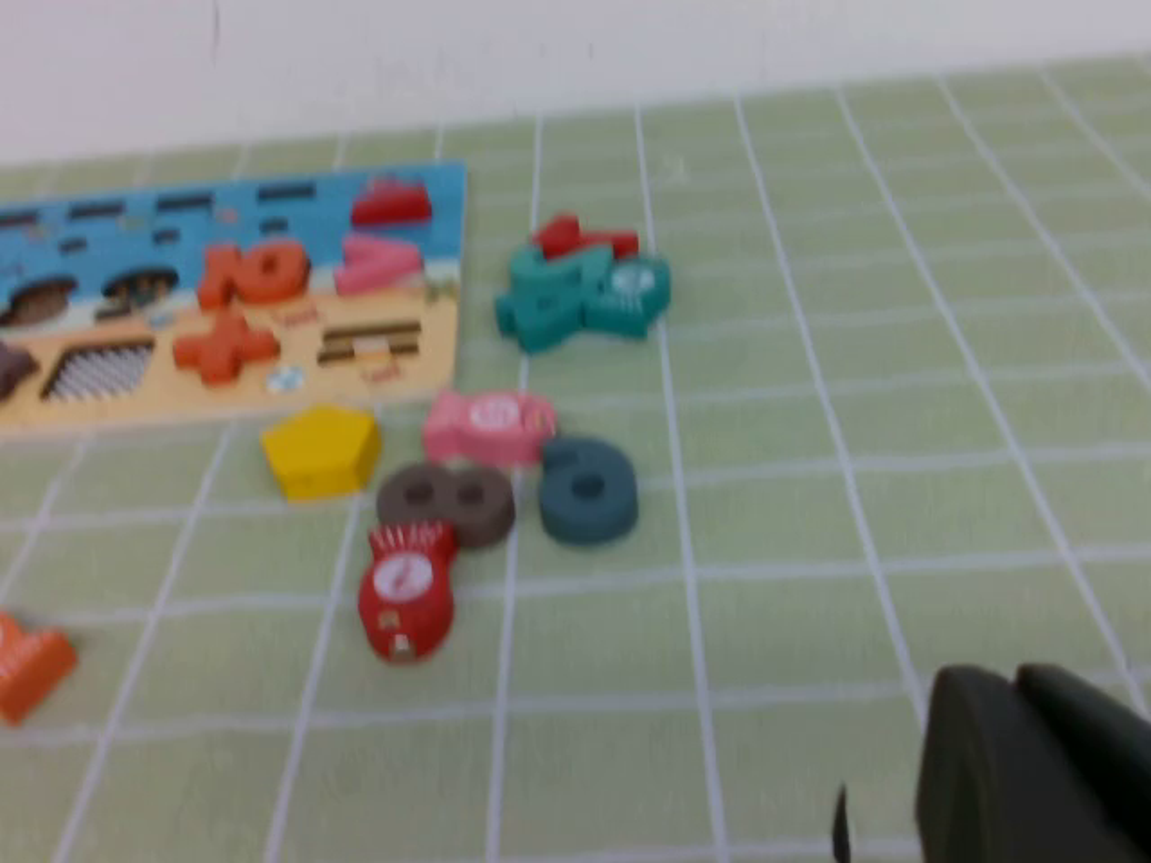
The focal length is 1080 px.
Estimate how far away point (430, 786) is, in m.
0.245
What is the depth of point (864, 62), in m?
0.499
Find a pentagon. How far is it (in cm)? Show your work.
Pixel: (322, 446)
Endpoints: (267, 460), (382, 442)
Size in the image = √((382 - 267)² + (460 - 442)²) = 116 px
Actual size ≈ 3.5 cm
Distance from the camera = focal length · actual size / size in the image = 1080 · 3.5 / 116 = 32.6 cm
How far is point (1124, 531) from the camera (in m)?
0.285
